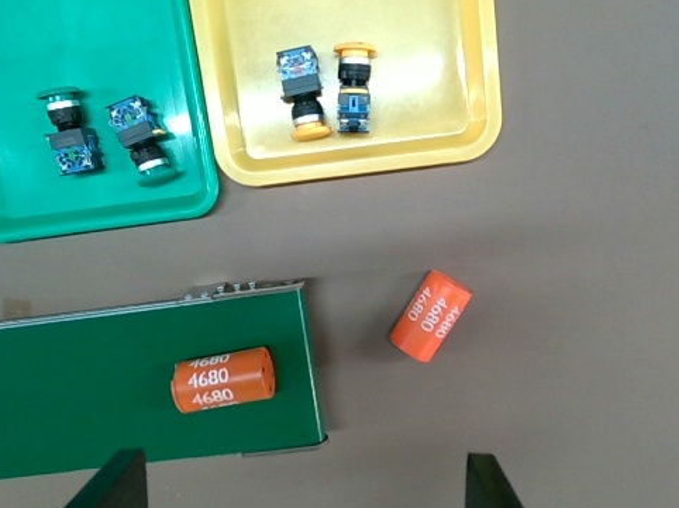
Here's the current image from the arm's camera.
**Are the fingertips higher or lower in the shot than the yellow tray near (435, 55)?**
Lower.

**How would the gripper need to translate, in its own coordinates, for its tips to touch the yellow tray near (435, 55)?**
97 mm right, 217 mm up and 371 mm forward.

